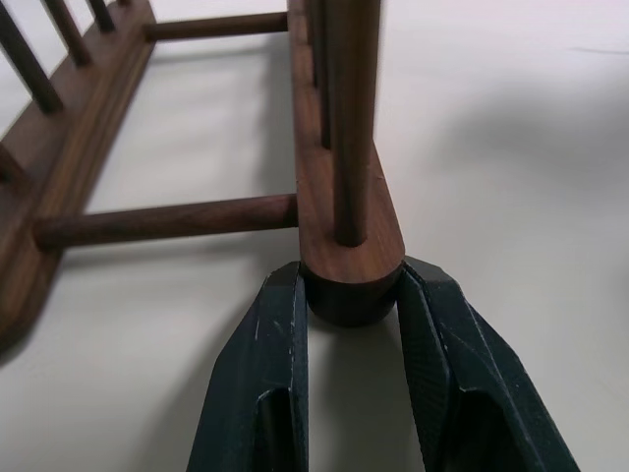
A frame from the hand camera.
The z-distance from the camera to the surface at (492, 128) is 15.8 cm.
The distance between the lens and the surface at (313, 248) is 8.8 cm.
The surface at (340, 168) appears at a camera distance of 7.4 cm.
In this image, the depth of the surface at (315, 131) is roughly 11.5 cm.
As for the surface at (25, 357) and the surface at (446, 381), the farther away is the surface at (25, 357).
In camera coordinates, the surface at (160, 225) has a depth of 10.4 cm.
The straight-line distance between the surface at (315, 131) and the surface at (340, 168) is 4.5 cm.
